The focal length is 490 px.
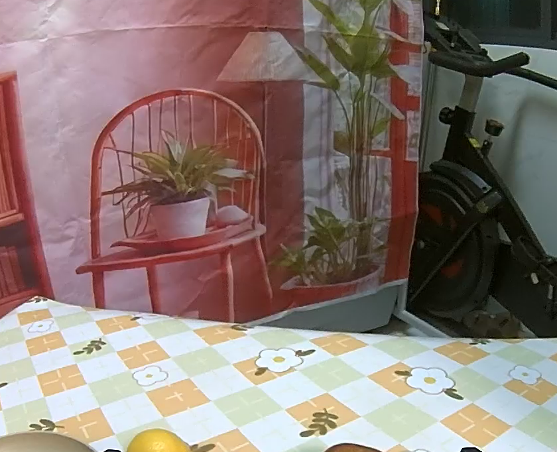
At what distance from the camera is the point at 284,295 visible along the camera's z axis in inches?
51.71

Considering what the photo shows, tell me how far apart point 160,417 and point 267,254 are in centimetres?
79.9

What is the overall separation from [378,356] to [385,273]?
91.3 centimetres

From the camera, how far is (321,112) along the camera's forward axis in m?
1.235

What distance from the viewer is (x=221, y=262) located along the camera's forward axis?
1.190 metres

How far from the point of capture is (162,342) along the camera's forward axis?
0.630 meters

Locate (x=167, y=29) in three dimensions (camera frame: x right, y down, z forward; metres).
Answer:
(-0.233, -0.430, 0.987)

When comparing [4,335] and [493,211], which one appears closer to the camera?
[4,335]

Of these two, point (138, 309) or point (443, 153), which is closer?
point (138, 309)

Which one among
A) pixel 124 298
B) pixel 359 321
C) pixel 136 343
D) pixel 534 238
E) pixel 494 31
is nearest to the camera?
pixel 136 343

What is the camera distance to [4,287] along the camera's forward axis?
3.023 ft

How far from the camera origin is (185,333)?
0.656 metres

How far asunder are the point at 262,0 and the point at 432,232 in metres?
0.873

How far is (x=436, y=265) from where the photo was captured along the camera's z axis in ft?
4.980

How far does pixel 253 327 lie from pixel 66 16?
0.724 m

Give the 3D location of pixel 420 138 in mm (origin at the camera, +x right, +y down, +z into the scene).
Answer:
(409, -271, 1409)

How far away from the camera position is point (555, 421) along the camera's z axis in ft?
1.436
